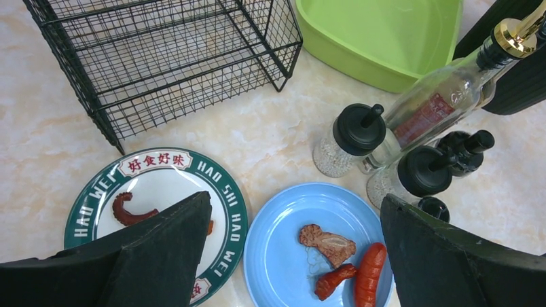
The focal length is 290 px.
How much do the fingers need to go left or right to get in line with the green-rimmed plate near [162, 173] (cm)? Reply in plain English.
With respect to the gripper tips, the lateral displacement of the green-rimmed plate near [162, 173] is 16.9 cm left.

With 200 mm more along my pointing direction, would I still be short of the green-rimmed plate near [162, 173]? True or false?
False

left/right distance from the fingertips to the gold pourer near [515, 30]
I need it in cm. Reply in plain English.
For the fingers to line up with the gold pourer near [515, 30], the hand should shift 17.3 cm right.

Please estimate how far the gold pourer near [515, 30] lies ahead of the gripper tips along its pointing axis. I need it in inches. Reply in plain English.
In the pointing direction, the distance still to close between the jaws and the gold pourer near [515, 30] is 5.6 in.

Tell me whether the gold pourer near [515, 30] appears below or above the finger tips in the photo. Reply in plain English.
In the photo, the gold pourer near [515, 30] is above the finger tips.

